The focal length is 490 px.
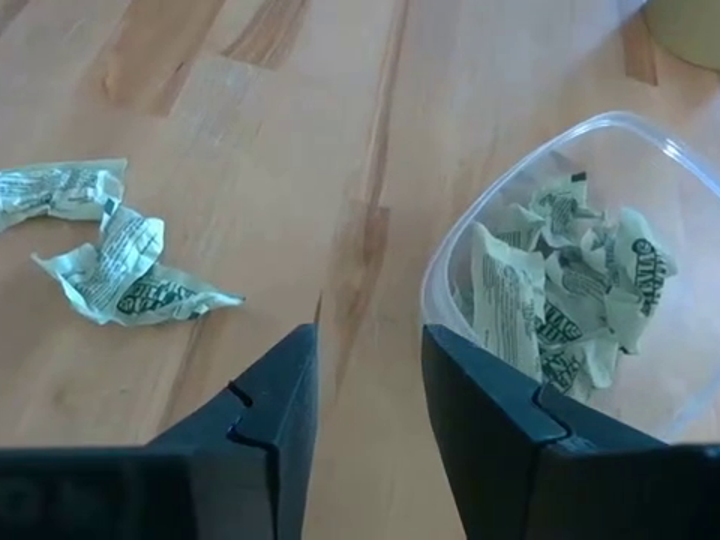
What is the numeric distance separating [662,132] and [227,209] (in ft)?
0.753

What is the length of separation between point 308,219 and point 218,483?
18.0 cm

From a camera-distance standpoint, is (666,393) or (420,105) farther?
(420,105)

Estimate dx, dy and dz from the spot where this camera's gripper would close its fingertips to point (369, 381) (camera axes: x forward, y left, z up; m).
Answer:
(0.076, 0.001, -0.024)

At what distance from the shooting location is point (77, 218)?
18.4 cm

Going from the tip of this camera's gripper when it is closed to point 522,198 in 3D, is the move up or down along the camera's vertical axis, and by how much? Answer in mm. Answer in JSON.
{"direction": "up", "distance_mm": 49}

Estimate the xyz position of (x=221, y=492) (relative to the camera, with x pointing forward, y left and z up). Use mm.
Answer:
(37, 11, -17)

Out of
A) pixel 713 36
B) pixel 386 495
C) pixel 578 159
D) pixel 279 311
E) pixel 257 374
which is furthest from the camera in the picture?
pixel 713 36

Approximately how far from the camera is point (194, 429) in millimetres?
60

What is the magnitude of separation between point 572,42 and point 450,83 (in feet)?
0.328

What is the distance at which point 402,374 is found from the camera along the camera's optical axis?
19.0 cm

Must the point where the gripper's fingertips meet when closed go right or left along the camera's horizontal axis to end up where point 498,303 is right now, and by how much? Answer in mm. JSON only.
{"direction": "right", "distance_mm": 44}

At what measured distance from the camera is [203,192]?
0.673 ft

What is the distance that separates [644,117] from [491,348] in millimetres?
201

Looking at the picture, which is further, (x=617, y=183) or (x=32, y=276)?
(x=617, y=183)

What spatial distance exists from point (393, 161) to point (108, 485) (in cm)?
21.6

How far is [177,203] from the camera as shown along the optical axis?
0.200 meters

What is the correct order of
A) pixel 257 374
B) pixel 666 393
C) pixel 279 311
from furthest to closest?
pixel 666 393 > pixel 279 311 > pixel 257 374

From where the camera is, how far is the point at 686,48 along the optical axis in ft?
1.056

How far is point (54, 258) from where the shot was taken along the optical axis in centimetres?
16.1

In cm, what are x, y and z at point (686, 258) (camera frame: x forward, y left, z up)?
(24.9, -16.1, 0.6)

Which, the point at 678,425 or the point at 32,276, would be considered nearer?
the point at 32,276

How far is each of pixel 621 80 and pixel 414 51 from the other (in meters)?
0.132

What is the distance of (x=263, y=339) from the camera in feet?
0.602

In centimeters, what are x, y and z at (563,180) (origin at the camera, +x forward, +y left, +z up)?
(23.6, -9.6, 4.2)

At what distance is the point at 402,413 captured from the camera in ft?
0.603

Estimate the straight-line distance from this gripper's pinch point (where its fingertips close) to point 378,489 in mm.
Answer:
84
